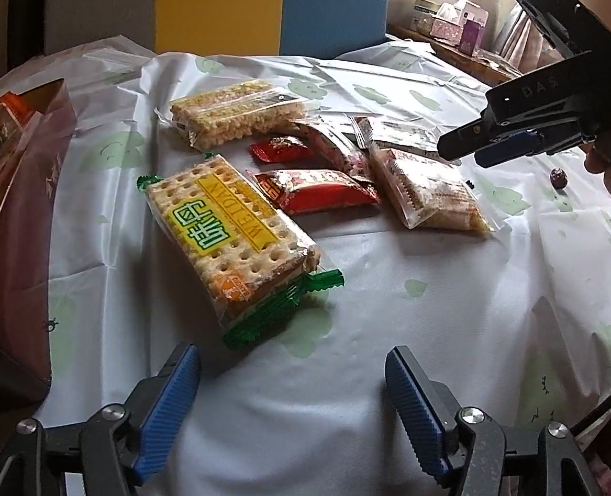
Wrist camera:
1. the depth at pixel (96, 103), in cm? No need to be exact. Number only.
25
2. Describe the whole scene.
Several wrapped snacks, including crackers, a pale puffed-grain bar and some shiny red packets, lie on a white covering with green prints. Part of a dark reddish box is on the left, and black gripper fingers with blue pads reach in from the bottom. Another dark gripper-like device comes in from the upper right, with a hand near it.
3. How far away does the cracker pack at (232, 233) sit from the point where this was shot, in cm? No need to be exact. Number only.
13
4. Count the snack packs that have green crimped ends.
There is one snack pack with green crimped ends.
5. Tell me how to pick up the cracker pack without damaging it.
Grip it gently by its long sides with light, even pressure, since the crackers inside could crumble.
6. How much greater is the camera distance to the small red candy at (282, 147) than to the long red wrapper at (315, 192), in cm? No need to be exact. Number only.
4
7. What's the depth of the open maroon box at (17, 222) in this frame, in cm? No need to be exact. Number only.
9
